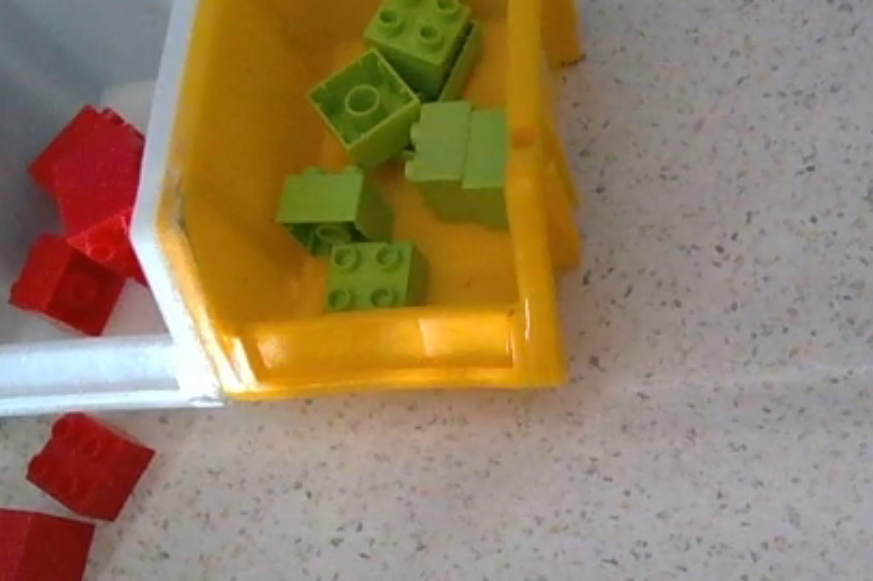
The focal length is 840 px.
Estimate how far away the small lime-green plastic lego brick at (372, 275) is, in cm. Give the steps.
Actual size ≈ 3.5 cm
Opposite edges: (329, 279), (427, 272)
Size in pixels = √((427 - 329)² + (279 - 272)²) = 98 px
Depth = focal length × actual size / size in pixels = 840 × 3.5 / 98 = 30.0 cm
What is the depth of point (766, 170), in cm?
29.9
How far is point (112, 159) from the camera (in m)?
0.30
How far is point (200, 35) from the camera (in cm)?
28.1
